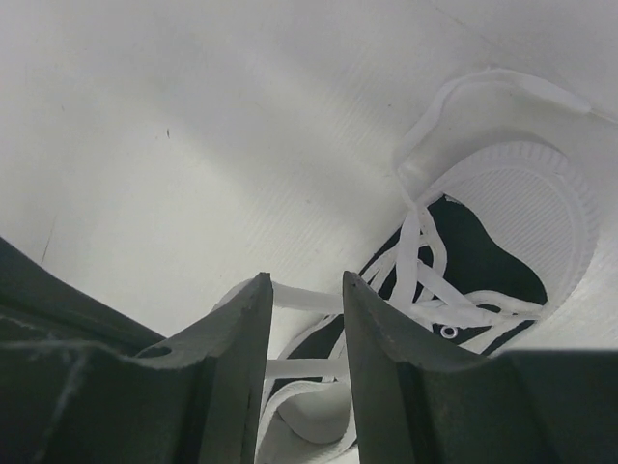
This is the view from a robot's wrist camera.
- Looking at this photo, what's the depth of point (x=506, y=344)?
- 0.225 m
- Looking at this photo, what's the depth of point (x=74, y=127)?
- 0.351 m
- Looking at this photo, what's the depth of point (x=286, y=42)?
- 0.252 m
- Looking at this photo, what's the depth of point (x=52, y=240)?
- 0.400 m
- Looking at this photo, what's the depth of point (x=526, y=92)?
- 0.203 m
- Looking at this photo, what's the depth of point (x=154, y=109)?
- 0.308 m
